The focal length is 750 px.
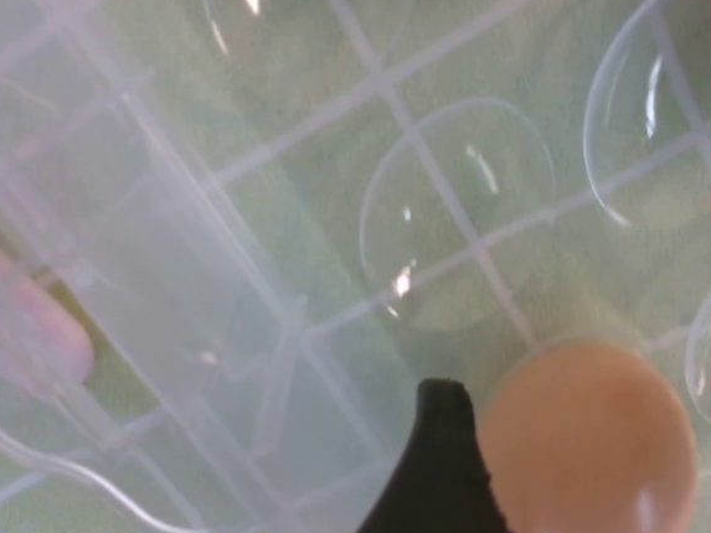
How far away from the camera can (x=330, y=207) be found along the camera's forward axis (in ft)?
0.523

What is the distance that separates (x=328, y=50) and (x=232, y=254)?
4.8 centimetres

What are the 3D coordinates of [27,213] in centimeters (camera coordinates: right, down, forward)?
(-7.0, -1.1, 16.5)

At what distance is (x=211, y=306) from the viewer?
0.559ft

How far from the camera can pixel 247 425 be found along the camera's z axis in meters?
0.183

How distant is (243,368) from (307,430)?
22mm

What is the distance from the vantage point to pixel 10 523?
0.201 m

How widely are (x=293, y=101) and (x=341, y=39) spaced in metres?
0.015

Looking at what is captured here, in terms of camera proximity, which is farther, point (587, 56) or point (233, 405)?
point (233, 405)

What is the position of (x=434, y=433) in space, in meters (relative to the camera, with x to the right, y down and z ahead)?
(0.010, 0.021, 0.094)

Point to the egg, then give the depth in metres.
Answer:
(586,455), 0.135 metres

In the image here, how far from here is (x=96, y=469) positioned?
0.191 m

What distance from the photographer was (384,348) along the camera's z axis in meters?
0.172

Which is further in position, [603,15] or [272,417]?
[272,417]

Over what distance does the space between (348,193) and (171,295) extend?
0.047 m

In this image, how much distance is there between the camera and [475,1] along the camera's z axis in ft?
0.462

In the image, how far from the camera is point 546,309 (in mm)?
165

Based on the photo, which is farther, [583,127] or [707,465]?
[707,465]
